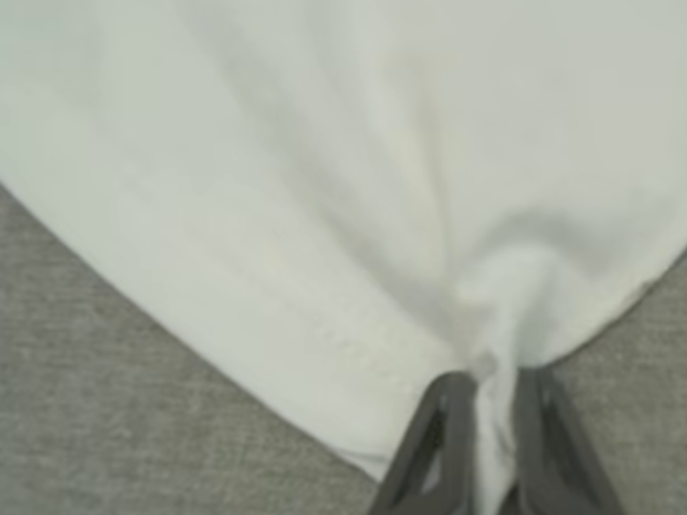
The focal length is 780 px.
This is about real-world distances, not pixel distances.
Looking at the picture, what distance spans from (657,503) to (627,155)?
0.046 metres

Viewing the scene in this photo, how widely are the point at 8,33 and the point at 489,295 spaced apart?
0.354 ft

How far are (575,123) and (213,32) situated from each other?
62 mm

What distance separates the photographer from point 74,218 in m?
0.129

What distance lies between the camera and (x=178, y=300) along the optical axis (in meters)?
0.115

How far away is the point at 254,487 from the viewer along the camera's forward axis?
0.098m

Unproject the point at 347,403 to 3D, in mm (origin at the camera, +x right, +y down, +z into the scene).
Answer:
(1, 19, 98)

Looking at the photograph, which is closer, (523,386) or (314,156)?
(523,386)

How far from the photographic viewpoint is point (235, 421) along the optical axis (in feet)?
0.339

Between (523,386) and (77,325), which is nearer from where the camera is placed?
(523,386)

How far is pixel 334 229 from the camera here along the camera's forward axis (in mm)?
111

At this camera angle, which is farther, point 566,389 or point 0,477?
point 0,477

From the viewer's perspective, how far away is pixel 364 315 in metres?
0.103

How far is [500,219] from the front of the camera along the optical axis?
0.331 ft

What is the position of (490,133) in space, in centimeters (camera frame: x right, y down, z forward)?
(2.1, -1.7, 10.9)

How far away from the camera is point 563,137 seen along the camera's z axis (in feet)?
0.343

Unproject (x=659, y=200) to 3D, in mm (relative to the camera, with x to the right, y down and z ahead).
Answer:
(41, -7, 96)

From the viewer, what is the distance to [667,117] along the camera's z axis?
0.101 m

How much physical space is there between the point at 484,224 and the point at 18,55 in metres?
0.095

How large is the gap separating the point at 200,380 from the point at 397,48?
0.057m
